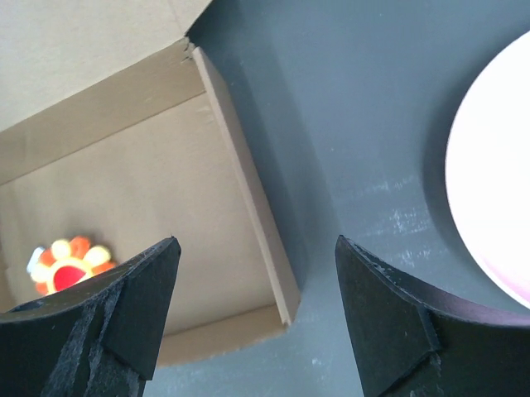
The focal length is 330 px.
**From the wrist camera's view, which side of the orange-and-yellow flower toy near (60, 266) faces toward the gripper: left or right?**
right

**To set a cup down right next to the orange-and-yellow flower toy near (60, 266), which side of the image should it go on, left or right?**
left

